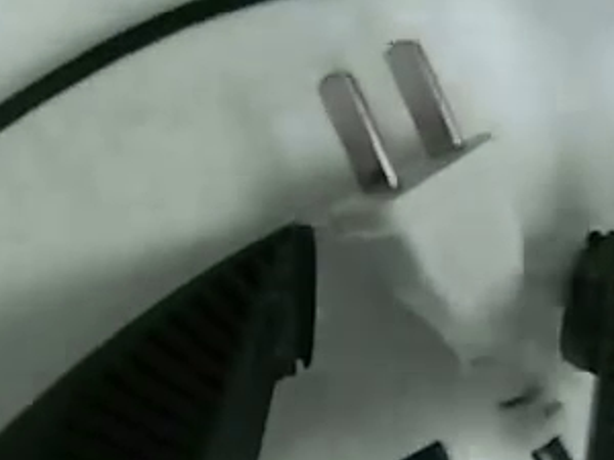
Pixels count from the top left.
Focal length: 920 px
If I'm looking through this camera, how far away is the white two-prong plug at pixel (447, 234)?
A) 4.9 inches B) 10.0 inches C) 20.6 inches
A
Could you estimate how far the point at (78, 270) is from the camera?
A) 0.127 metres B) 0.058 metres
A
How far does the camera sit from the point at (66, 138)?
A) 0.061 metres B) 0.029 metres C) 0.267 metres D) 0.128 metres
D
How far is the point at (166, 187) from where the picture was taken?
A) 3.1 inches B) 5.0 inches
B
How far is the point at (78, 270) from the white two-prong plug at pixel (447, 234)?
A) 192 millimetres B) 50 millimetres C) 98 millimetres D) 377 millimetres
B
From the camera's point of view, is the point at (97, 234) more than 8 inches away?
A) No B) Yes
A
